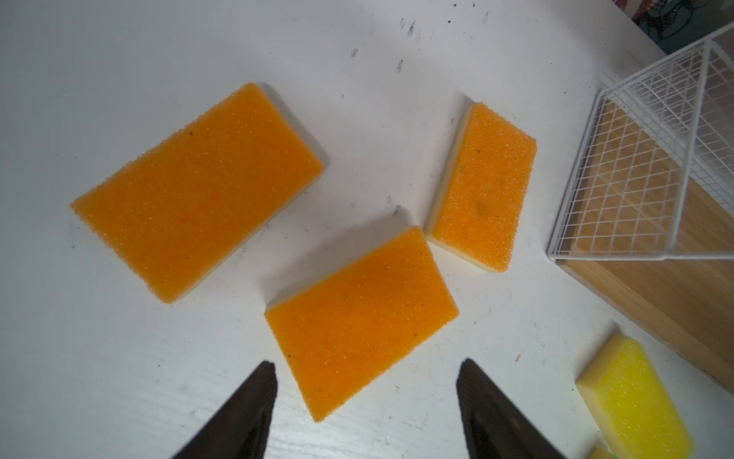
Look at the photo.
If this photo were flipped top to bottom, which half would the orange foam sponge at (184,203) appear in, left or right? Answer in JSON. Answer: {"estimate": "left"}
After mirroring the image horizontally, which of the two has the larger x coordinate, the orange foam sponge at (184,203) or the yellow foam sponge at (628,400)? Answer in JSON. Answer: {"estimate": "the orange foam sponge"}
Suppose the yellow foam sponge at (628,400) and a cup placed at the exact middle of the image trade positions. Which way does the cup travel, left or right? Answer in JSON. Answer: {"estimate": "right"}
